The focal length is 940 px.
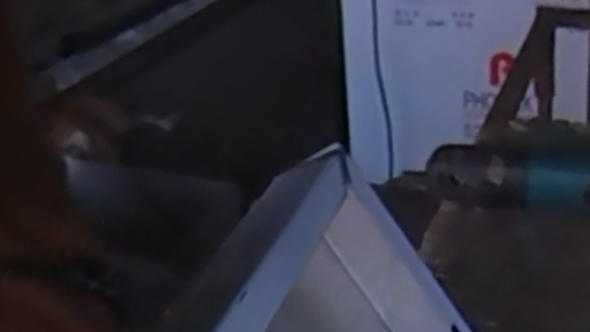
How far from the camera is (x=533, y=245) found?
2.967 feet

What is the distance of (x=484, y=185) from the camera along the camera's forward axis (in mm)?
952

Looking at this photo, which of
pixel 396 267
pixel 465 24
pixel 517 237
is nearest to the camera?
pixel 396 267

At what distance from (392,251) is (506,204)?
54.4cm

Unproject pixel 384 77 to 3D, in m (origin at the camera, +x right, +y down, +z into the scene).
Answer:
(0.244, -0.243, 2.539)

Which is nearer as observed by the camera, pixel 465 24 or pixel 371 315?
pixel 371 315

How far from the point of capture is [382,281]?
0.441 meters

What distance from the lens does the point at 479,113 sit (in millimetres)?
2454

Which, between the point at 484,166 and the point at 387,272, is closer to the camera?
the point at 387,272

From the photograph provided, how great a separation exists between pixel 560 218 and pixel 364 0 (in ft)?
5.439

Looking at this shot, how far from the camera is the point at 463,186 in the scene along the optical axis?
3.155 feet

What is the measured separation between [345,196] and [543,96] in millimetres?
1355

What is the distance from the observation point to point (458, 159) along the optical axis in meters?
0.963

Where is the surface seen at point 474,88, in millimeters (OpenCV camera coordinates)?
(474, -205, 2431)

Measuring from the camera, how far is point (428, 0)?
94.16 inches

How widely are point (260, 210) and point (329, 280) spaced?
60 millimetres

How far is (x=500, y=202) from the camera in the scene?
95.0 cm

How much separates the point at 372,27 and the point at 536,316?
5.830 ft

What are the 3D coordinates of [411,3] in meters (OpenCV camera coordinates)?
(0.305, -0.427, 2.429)

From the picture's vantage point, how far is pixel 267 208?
41.4 cm

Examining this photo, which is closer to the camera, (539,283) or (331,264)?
(331,264)

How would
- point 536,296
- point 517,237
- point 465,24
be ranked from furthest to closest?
point 465,24 → point 517,237 → point 536,296

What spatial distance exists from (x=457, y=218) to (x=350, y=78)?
175.3 centimetres
